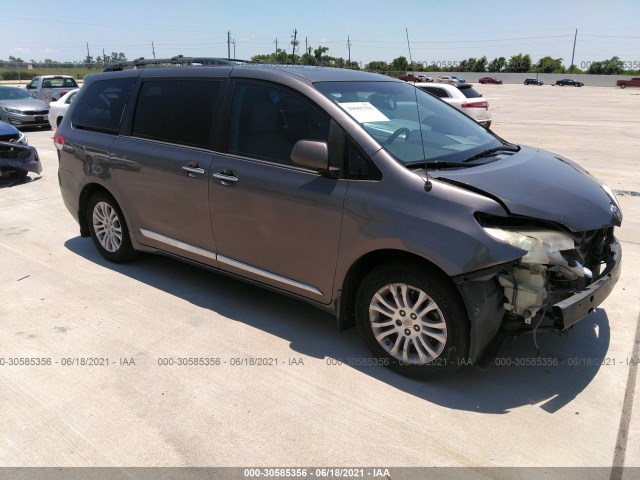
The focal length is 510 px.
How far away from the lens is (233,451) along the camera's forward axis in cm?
262

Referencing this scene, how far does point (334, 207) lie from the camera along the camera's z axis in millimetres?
3244

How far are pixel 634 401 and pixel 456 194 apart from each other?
1.62m

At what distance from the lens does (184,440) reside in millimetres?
2705

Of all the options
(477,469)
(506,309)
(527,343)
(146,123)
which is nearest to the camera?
(477,469)

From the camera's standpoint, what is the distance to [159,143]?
4301mm

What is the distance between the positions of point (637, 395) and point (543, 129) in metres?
16.0

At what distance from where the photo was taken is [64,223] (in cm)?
654

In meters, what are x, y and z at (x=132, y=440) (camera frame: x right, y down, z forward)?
(-0.99, 1.06, 2.70)

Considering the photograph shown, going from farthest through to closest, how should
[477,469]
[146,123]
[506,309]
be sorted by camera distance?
[146,123] > [506,309] > [477,469]

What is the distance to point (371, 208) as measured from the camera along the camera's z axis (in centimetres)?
310

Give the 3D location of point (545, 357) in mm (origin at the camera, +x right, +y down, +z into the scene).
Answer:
(1516, 790, 3439)

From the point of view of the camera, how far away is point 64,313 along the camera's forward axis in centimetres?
408

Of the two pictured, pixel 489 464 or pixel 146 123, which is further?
pixel 146 123

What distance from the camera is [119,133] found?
15.4 ft

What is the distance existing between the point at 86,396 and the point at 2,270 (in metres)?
2.63

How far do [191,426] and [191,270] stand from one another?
7.76 feet

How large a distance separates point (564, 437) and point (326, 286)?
1.62 metres

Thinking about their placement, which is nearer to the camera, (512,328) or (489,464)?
(489,464)

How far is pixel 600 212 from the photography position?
124 inches

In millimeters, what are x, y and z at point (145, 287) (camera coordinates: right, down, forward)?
(-1564, 426, 4586)

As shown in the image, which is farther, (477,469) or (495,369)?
(495,369)

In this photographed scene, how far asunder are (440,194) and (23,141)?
8.64m
